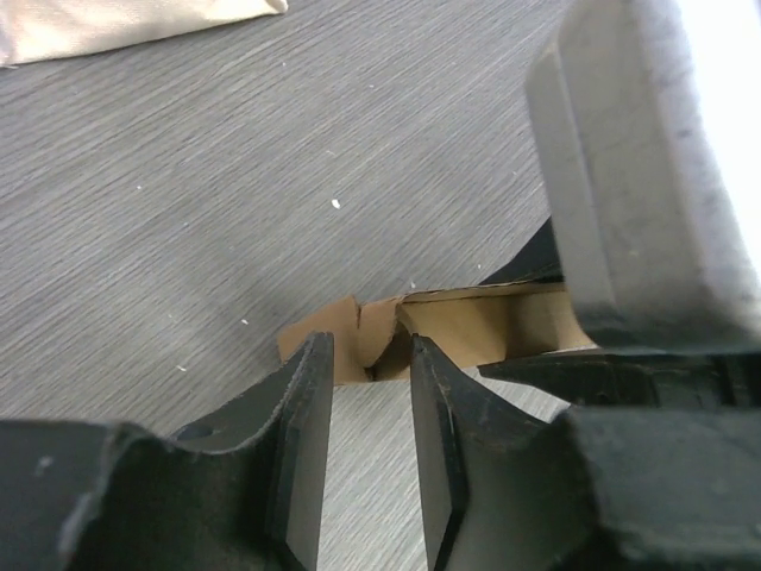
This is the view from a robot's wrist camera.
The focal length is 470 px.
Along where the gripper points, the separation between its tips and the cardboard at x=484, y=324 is 2cm.
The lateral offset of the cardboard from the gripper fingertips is 4cm to the right.
